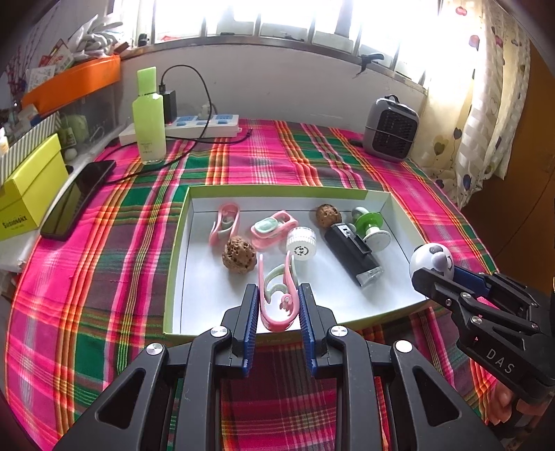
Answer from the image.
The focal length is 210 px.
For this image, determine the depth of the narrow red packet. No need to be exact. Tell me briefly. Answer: I don't see any narrow red packet in this image.
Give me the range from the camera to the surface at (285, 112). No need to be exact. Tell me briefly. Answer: It's about 21 inches away.
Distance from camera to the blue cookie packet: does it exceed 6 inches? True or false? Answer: I don't see a blue cookie packet.
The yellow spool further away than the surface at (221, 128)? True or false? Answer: I can't spot any yellow spool.
